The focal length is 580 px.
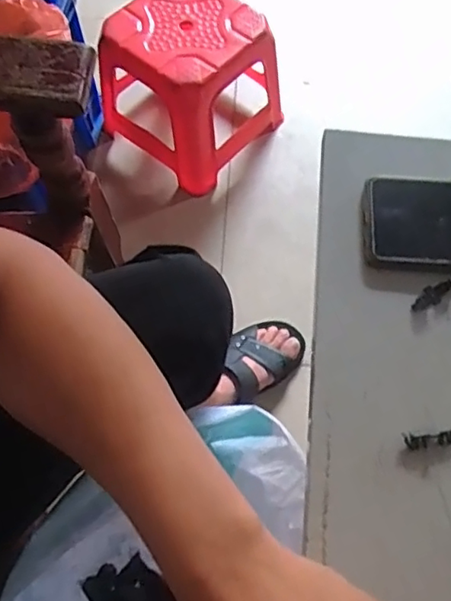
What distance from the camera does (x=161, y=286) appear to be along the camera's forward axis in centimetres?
43.4

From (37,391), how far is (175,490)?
0.11 metres

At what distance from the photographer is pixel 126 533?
0.64 meters

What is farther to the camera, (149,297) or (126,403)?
(149,297)

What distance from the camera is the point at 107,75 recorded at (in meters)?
0.99

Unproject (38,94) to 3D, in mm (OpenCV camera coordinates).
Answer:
(-177, -195, 538)

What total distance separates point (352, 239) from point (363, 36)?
0.98 meters

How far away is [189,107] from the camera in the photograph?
0.92 meters

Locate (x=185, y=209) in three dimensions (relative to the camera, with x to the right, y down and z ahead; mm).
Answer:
(-73, -169, 1053)

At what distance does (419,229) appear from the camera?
1.385 feet

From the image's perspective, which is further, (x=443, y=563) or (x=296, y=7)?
(x=296, y=7)

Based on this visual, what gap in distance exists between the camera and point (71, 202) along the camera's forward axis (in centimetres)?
72.8

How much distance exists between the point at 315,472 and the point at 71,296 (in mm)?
188

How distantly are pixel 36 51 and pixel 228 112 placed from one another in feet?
2.09

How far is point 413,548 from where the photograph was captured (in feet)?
1.17

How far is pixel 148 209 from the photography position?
110.2 cm

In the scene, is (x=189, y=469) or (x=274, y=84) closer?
(x=189, y=469)

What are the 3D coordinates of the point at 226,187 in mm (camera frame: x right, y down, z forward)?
(2, -212, 1069)

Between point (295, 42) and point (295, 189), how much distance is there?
37.3cm

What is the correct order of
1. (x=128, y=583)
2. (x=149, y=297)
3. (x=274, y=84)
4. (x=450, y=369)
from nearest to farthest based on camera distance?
(x=450, y=369) → (x=149, y=297) → (x=128, y=583) → (x=274, y=84)

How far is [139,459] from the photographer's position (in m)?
0.33

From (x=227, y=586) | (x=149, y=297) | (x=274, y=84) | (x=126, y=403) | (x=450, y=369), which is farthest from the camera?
(x=274, y=84)

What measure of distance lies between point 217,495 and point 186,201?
2.586 ft
